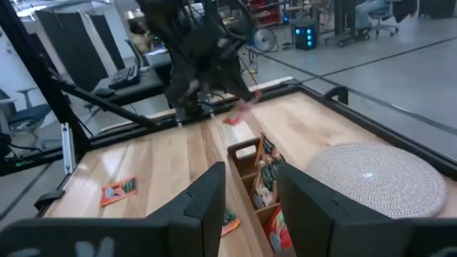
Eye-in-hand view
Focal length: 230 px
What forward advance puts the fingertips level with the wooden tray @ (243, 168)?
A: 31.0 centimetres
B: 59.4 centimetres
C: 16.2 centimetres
A: 31.0 centimetres
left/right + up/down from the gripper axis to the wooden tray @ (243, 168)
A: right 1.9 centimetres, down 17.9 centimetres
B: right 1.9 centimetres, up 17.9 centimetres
A: right 1.9 centimetres, down 17.9 centimetres
